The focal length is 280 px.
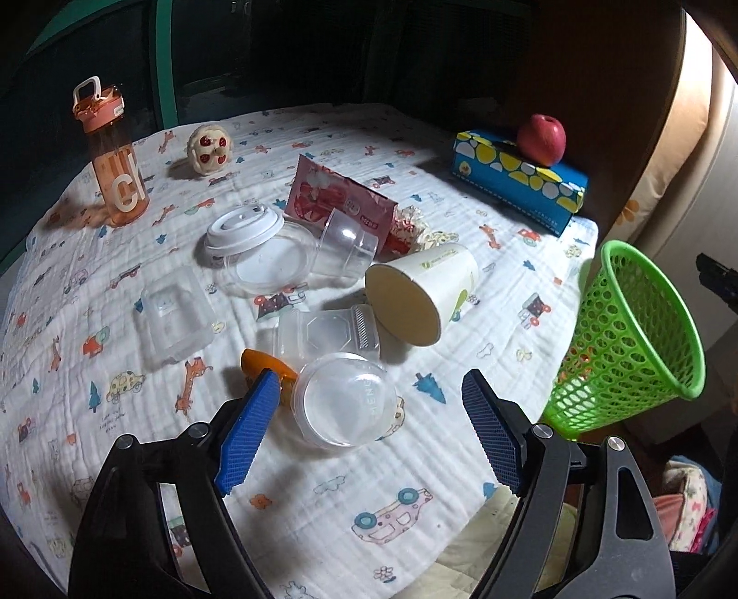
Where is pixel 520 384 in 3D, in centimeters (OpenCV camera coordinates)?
(12.8, 7.5, 21.3)

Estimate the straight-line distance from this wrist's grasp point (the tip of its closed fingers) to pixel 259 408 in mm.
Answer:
55

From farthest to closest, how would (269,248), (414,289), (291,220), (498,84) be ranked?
1. (498,84)
2. (291,220)
3. (269,248)
4. (414,289)

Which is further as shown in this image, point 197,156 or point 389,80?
point 389,80

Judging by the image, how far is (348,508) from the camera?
5.72 inches

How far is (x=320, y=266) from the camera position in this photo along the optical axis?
0.847 feet

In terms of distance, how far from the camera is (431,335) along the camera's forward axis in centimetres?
20.5

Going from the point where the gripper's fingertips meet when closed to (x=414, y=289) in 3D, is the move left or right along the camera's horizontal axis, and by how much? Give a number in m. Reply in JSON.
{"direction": "right", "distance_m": 0.030}

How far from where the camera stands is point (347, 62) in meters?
0.60

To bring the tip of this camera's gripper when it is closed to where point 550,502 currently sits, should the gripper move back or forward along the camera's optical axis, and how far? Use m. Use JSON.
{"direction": "back", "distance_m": 0.088}

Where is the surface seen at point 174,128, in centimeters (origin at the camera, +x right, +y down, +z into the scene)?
(-40.9, -35.2, 40.5)

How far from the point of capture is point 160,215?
12.37 inches

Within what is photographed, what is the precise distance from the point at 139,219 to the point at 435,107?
2.547 ft

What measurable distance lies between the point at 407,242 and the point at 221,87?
0.59 m

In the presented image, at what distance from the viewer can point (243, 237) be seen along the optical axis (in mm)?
253

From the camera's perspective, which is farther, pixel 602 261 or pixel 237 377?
pixel 602 261

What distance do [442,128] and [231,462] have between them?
82.7 cm

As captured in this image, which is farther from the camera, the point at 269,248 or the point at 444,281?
the point at 269,248

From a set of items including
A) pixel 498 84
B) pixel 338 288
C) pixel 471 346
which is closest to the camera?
pixel 471 346

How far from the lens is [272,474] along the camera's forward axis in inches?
6.12

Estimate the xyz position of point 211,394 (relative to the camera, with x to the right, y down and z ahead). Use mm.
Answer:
(-122, 74, 184)

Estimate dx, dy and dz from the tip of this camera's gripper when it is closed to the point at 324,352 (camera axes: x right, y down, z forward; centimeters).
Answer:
(-3.3, 0.4, 6.7)

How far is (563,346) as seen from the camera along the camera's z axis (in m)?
0.24

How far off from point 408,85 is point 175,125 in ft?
2.17

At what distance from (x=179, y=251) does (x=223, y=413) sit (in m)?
0.28

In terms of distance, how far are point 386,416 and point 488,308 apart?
152 millimetres

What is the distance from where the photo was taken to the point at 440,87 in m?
0.62
